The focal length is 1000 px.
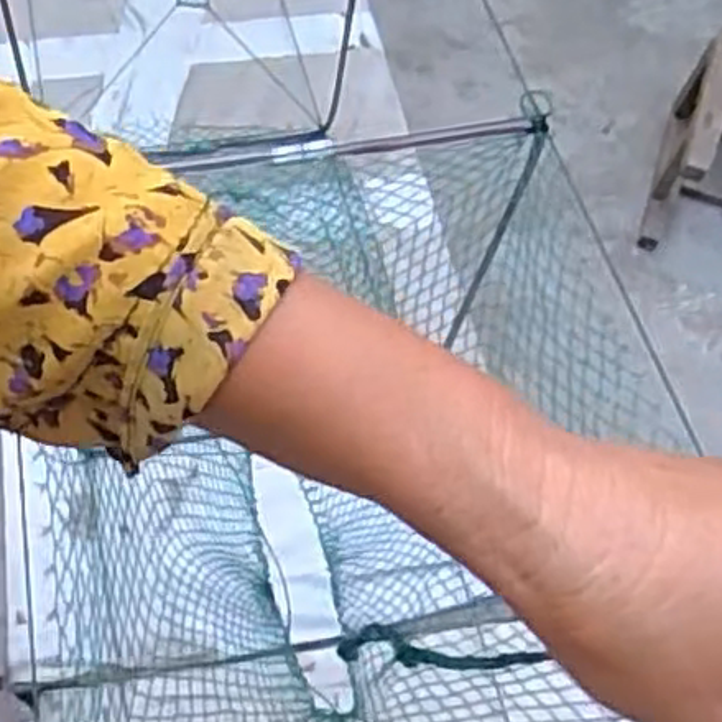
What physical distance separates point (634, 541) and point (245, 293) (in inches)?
3.78

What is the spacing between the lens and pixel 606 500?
227 mm

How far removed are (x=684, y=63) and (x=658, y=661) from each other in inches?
68.83

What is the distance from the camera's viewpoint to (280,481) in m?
0.591

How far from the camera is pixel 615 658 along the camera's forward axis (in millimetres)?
226

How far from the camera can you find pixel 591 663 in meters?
0.229

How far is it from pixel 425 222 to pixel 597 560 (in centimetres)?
19.7

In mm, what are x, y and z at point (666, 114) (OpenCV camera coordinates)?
(494, -411, 1721)

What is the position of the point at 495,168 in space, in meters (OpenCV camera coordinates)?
(0.049, -0.073, 0.383)

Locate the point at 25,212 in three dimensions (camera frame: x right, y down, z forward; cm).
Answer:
(-7.5, -3.3, 21.4)

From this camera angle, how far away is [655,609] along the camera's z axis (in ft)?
0.725

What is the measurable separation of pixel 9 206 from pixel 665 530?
6.20 inches

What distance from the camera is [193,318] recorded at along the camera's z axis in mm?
219

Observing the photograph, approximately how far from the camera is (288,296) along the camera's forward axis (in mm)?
224

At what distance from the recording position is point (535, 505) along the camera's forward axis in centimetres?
22.1

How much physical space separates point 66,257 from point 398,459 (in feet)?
0.279

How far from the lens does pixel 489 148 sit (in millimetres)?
380

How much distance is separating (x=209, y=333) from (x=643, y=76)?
168.9 centimetres
